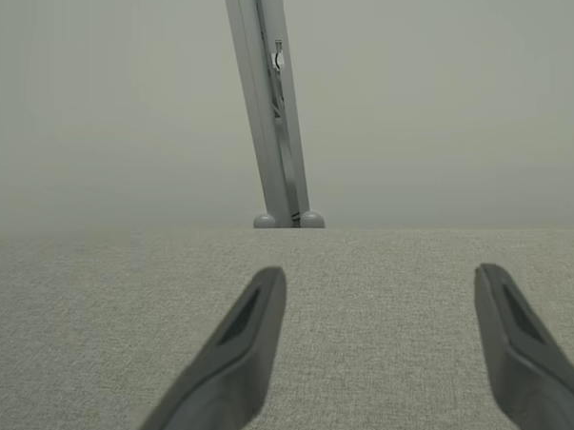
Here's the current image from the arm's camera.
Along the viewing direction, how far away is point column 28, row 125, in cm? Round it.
85 cm
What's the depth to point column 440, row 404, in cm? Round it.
25 cm
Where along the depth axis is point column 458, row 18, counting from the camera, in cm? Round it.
59 cm
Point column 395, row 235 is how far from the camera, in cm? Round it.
45 cm
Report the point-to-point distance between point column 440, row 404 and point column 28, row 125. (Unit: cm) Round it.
82 cm
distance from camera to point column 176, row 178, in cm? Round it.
82 cm
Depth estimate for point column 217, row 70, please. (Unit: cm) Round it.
71 cm
